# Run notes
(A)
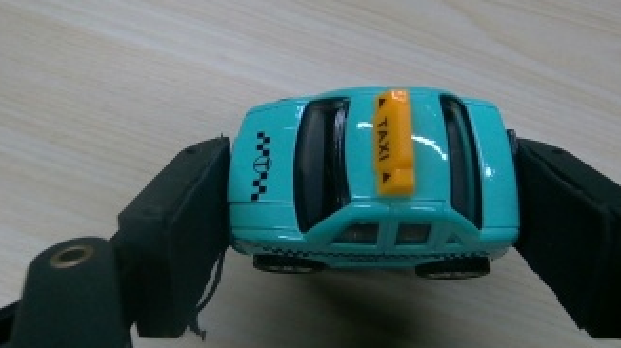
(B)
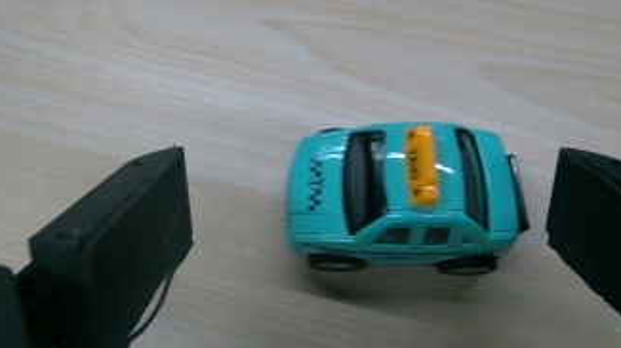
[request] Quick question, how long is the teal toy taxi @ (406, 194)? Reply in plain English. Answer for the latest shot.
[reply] The physical length of the teal toy taxi @ (406, 194) comes to roughly 63 millimetres.
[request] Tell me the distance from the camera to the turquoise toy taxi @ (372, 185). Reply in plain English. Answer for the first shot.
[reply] The turquoise toy taxi @ (372, 185) appears at a camera distance of 70 millimetres.
